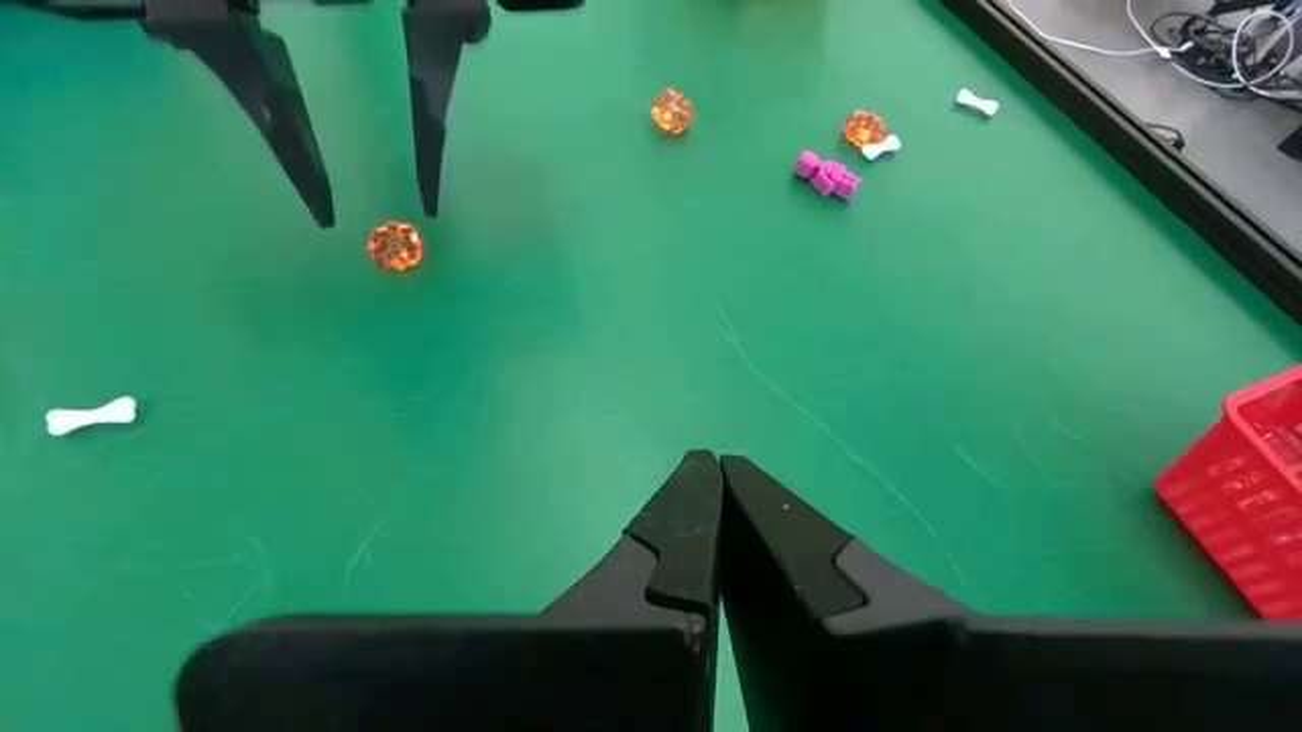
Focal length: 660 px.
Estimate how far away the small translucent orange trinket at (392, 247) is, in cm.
27.8
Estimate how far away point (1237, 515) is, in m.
0.247
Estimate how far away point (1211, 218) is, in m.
0.375
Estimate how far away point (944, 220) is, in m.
0.357
